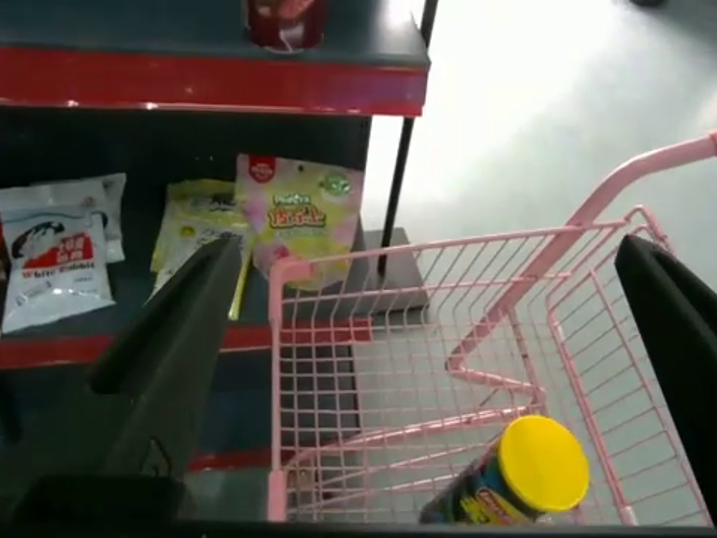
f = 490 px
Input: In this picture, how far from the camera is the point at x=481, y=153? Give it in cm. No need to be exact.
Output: 191 centimeters
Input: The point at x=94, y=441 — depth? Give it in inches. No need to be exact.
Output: 3 inches
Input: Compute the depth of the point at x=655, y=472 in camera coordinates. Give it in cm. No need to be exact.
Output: 115 centimeters
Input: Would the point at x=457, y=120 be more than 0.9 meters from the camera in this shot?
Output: yes
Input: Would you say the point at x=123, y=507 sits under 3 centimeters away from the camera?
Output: no
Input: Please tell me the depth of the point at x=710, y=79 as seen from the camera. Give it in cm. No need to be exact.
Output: 240 centimeters
